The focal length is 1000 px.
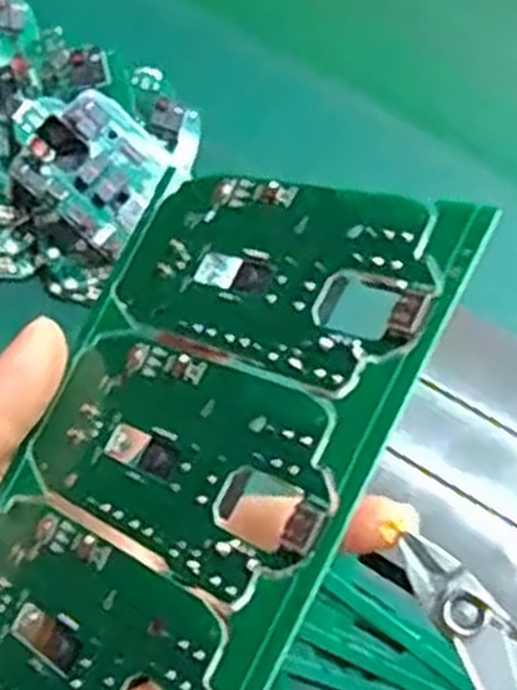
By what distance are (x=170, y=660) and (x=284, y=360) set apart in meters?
0.068

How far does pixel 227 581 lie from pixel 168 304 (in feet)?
0.262

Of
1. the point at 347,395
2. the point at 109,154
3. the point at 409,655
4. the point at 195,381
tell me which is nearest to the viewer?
the point at 347,395

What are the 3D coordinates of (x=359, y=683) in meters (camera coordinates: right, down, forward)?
(0.034, 0.113, 0.330)

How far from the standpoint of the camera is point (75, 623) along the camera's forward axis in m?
0.224

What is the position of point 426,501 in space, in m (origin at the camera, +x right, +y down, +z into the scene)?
(0.059, 0.056, 0.352)

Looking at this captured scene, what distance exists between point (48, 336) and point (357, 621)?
149 millimetres

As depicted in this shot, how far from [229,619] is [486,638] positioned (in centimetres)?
7.7

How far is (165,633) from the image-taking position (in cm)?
20.6

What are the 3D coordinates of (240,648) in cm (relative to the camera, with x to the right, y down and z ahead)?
(-0.3, 6.0, 19.4)

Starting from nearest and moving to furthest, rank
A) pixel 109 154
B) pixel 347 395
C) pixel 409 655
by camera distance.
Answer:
pixel 347 395, pixel 409 655, pixel 109 154

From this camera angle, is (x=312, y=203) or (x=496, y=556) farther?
(x=496, y=556)

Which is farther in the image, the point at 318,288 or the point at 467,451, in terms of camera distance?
the point at 467,451

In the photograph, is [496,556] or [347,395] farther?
[496,556]

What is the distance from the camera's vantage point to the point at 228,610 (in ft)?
0.653

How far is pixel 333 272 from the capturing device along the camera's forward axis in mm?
224

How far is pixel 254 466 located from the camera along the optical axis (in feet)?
0.698

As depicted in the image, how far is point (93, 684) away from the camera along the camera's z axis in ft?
0.696

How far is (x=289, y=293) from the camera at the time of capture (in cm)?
22.9

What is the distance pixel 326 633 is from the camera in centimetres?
33.3

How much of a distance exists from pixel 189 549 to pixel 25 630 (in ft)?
0.169

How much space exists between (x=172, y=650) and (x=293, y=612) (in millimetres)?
29

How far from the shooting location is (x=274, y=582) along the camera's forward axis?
19.6 cm
